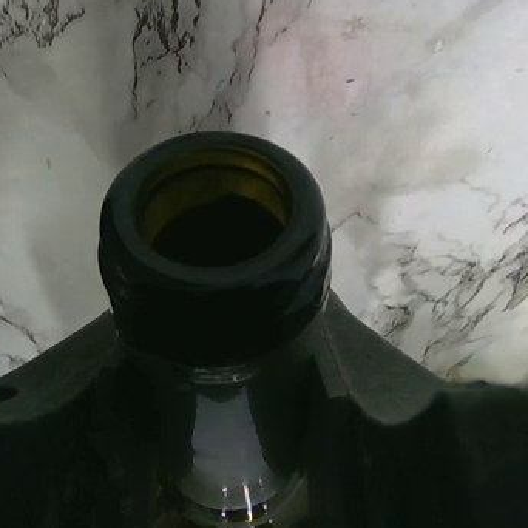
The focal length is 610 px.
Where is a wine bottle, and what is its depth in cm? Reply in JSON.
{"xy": [215, 233], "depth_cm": 11.9}
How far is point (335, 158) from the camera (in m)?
0.167
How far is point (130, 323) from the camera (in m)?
0.094
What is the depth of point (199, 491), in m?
0.125
